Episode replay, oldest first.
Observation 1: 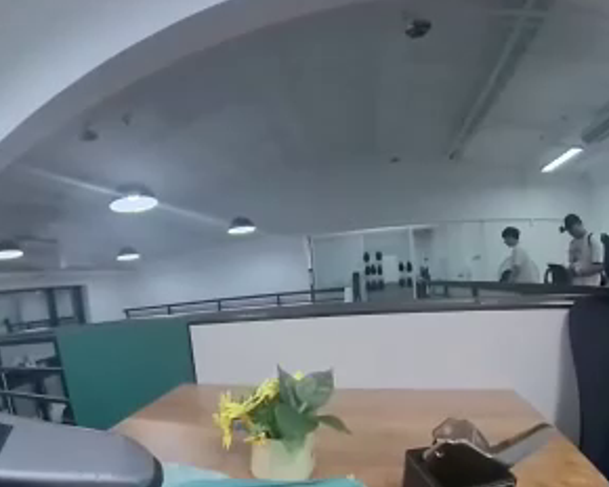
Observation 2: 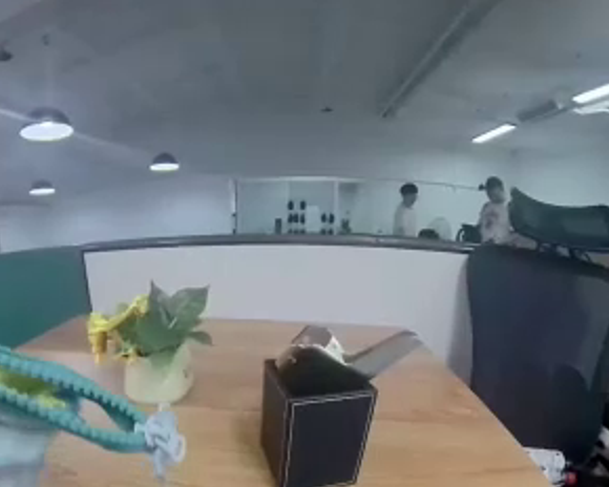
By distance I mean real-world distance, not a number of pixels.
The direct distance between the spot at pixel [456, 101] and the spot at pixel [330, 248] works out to 4.82 metres.
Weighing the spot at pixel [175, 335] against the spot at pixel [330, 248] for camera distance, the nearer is the spot at pixel [175, 335].
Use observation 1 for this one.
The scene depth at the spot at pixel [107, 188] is 4.23 metres.
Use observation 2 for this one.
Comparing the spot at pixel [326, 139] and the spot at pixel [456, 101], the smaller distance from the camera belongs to the spot at pixel [456, 101].
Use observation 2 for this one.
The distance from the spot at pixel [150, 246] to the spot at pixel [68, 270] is 0.31 metres.
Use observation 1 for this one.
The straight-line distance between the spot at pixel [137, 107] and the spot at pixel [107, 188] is 1.65 metres.
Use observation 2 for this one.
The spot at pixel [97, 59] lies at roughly 3.09 metres from the camera.
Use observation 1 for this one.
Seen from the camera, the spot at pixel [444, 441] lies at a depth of 0.27 metres.
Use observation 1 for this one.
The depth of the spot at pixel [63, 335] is 1.05 metres.
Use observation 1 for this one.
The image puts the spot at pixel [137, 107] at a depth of 3.17 metres.
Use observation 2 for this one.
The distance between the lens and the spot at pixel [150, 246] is 0.84 metres.
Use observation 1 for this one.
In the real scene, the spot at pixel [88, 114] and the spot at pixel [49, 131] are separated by 1.77 metres, point to point.
